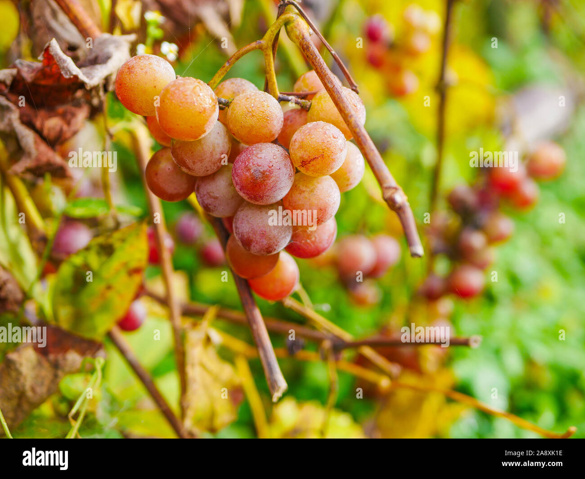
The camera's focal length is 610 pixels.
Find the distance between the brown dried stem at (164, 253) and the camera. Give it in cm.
23.4
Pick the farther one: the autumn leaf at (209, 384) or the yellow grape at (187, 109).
autumn leaf
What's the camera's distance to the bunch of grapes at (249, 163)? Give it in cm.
16.0
